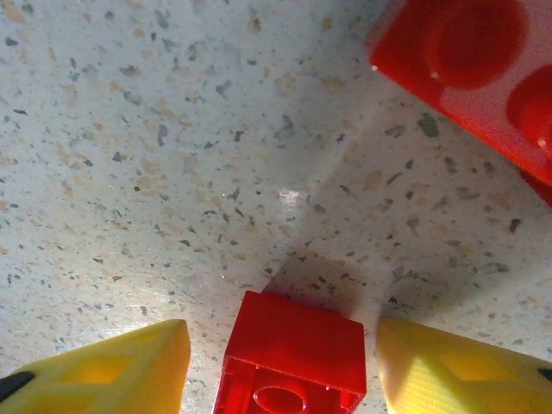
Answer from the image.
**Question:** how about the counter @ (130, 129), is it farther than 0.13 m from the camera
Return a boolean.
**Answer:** false

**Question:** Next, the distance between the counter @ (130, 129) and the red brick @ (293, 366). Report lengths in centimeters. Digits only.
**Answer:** 6.3

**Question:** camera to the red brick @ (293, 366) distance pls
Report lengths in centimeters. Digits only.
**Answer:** 7.2

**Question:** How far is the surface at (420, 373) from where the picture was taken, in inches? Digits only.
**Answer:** 2.6

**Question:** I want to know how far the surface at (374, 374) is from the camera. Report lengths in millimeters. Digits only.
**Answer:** 104

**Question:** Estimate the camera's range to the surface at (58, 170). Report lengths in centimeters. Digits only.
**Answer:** 8.4

